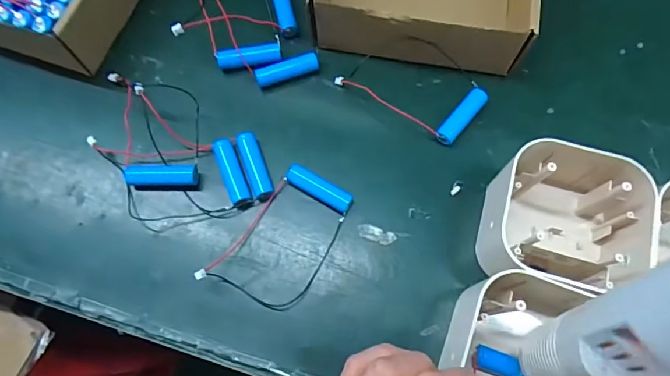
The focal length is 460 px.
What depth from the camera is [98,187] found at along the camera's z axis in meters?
0.338

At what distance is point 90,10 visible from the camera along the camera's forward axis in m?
0.337

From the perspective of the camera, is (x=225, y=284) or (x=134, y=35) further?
(x=134, y=35)

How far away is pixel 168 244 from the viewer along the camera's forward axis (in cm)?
32.8

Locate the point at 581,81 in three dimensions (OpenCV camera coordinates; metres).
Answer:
(0.199, -0.086, 0.369)

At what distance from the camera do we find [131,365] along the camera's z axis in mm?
811

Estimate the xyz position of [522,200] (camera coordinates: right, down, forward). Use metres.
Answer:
(0.139, 0.009, 0.337)

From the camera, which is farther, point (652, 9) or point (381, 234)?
point (652, 9)

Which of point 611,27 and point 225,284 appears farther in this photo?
point 611,27

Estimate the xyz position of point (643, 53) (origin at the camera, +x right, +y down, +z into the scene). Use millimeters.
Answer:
(254, -111, 376)

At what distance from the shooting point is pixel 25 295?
0.311 m

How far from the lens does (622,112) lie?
361mm

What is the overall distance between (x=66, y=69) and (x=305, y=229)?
22.6 centimetres

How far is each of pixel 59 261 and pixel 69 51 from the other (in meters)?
0.152

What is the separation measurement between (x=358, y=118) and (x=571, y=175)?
0.162m

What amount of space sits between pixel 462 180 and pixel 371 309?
116 mm

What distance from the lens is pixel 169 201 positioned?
1.110ft

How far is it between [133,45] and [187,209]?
0.486 ft

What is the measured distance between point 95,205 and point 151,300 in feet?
0.272

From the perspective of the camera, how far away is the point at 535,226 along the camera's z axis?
1.082ft

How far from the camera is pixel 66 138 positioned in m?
0.343
